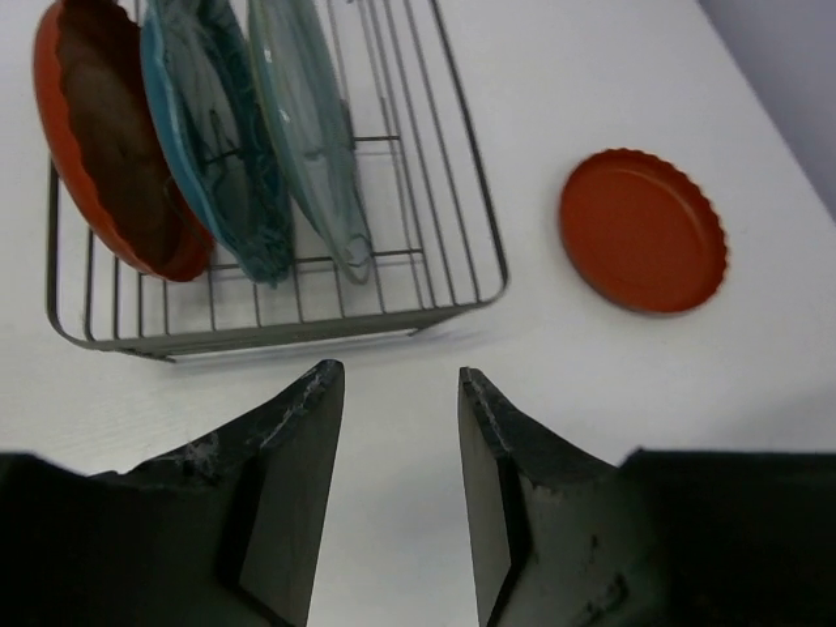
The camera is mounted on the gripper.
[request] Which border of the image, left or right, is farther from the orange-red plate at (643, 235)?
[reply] left
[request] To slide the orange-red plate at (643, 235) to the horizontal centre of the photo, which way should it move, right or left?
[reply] left
